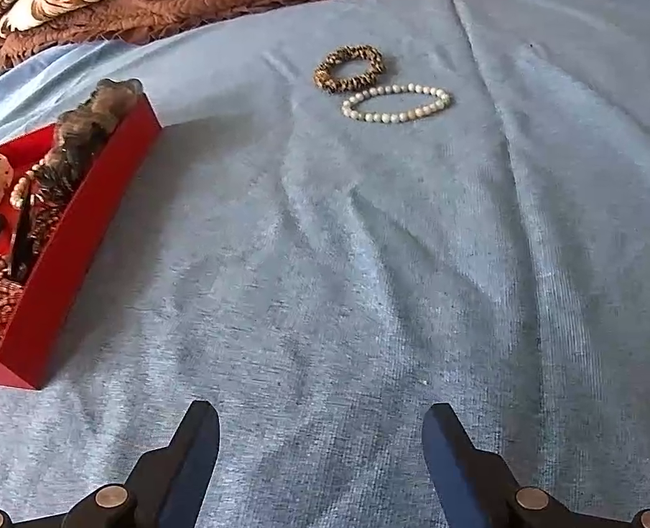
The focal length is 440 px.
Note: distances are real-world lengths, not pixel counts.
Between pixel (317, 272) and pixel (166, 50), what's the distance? 16.4 inches
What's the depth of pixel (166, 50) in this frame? 18.4 inches
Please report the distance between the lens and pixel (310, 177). 9.9 inches
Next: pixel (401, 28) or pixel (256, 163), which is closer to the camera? Pixel (256, 163)
